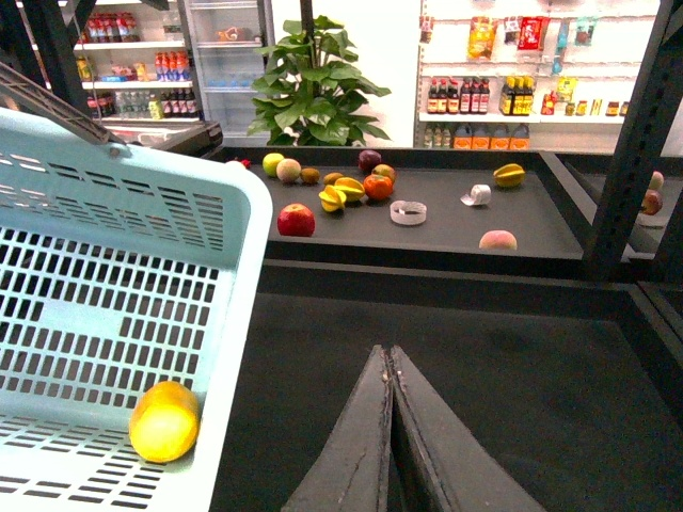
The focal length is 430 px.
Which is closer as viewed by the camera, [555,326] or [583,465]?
[583,465]

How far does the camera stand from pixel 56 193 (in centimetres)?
39.5

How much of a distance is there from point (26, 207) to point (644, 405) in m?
0.811

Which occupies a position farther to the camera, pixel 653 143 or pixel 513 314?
pixel 513 314

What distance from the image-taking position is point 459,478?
61 mm

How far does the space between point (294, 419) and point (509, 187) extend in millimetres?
1056

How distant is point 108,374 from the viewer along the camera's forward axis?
1.530ft

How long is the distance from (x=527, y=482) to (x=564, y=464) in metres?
0.057

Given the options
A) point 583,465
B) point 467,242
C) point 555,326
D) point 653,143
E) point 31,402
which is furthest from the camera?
point 467,242

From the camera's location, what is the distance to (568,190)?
1.153m

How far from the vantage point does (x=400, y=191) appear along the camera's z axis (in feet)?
4.387

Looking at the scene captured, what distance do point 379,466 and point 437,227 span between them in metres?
1.083

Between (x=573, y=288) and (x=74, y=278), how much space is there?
75.5cm

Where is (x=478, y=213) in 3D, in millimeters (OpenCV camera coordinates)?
(377, -131, 1173)

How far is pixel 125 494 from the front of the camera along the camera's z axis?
336mm

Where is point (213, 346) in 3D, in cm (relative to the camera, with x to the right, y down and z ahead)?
(-14.5, 9.6, 47.9)

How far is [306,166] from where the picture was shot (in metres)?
1.612

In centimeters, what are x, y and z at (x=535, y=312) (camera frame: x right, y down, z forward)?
(35.1, 9.2, 76.8)

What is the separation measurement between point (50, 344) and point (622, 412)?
28.77 inches

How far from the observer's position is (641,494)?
19.20 inches

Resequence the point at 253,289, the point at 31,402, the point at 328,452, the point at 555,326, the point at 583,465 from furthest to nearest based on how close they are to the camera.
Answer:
the point at 555,326 > the point at 583,465 > the point at 31,402 > the point at 253,289 > the point at 328,452

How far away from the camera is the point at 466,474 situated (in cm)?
6.2

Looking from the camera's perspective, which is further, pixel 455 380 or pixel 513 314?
pixel 513 314
